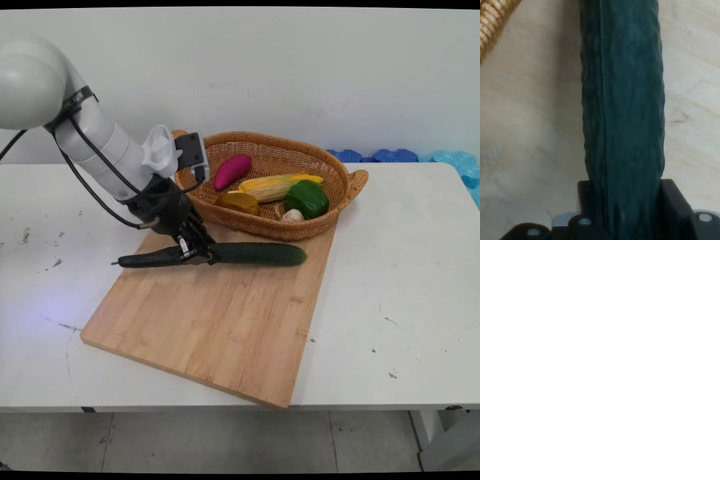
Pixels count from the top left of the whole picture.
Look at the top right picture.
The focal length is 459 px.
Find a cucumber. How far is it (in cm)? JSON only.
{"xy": [622, 101], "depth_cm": 18.1}
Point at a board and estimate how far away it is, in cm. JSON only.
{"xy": [507, 148], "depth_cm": 26.1}
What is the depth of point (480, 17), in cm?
19.4
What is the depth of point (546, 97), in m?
0.266
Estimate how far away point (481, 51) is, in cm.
19.7
